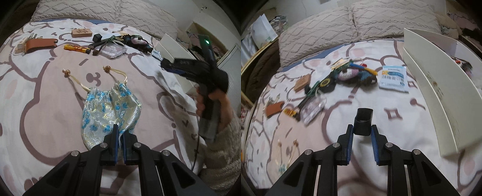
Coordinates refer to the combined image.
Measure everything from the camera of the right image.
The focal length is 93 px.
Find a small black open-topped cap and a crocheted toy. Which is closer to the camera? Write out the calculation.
Small black open-topped cap: at (363, 120), depth ≈ 11.2 cm
Crocheted toy: at (355, 74), depth ≈ 19.3 cm
Comparison: 11.2 < 19.3
Answer: small black open-topped cap
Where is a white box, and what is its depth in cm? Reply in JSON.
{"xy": [436, 84], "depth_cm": 12.2}
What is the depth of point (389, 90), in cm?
19.3
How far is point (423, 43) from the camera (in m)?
0.125
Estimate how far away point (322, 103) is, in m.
0.197
